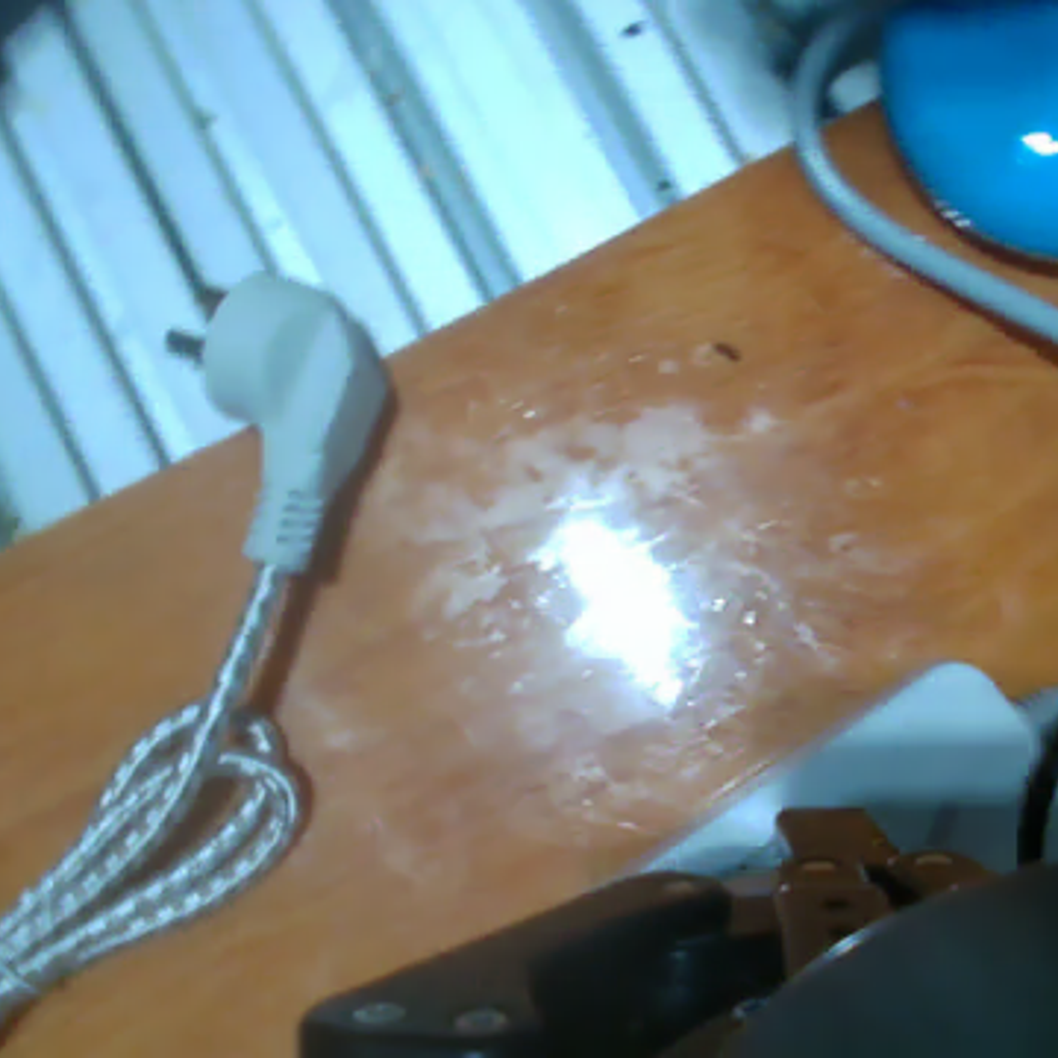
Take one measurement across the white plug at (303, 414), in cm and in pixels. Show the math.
Real size ≈ 5.4 cm
Edges: (272, 277), (326, 509)
Size in the image = √((326 − 272)² + (509 − 277)²) = 238 px
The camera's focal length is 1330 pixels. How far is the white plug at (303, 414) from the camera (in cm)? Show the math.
Distance from the camera = focal length × real size / size in the image = 1330 × 5.4 / 238 = 30.2 cm
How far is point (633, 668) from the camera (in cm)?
31.4
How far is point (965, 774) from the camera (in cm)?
27.5
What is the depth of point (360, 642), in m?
0.320
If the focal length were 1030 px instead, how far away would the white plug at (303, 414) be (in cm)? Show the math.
Distance from the camera = focal length × real size / size in the image = 1030 × 5.4 / 238 = 23.4 cm
